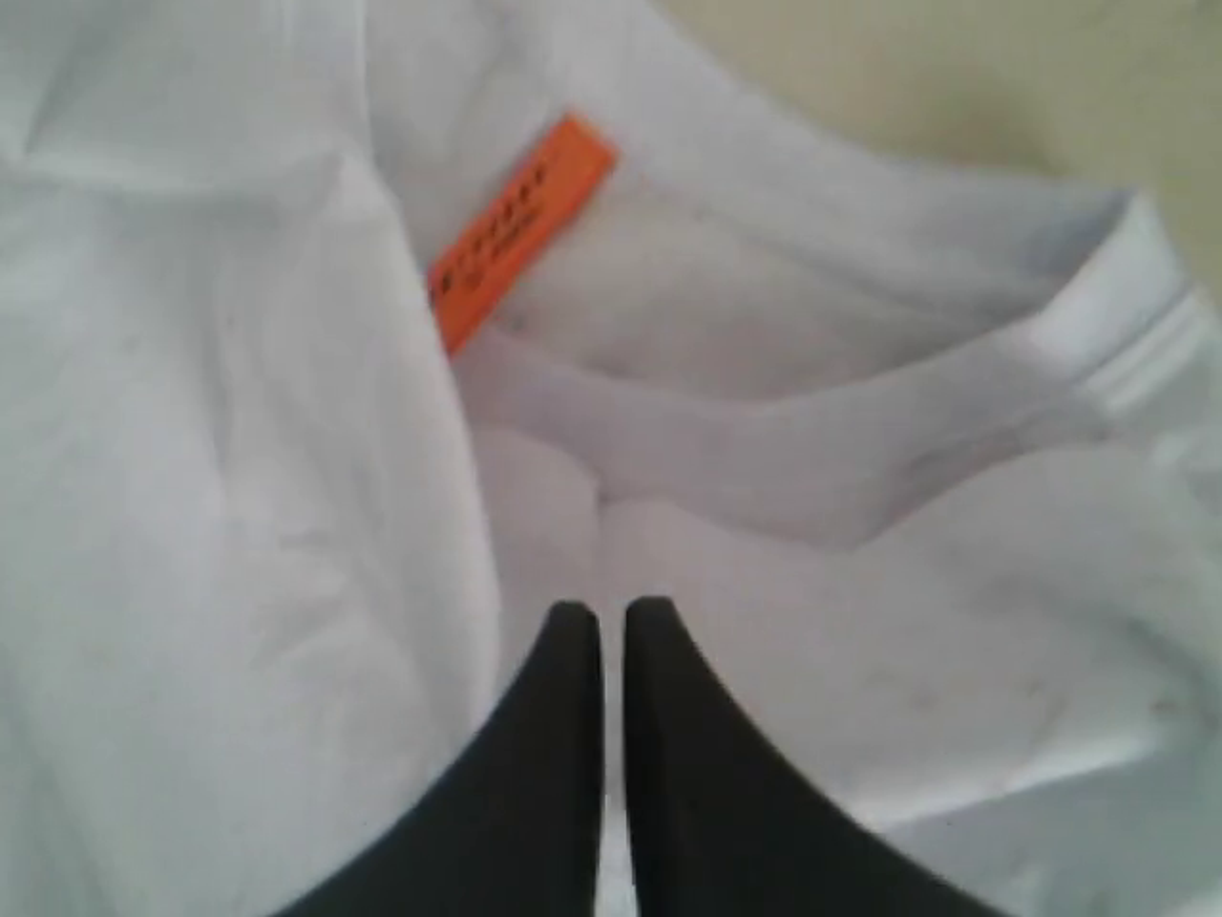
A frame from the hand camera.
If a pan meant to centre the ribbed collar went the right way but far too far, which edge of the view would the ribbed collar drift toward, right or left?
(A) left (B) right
(A)
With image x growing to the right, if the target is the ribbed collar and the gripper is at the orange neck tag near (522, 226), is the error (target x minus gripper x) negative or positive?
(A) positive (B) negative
(A)
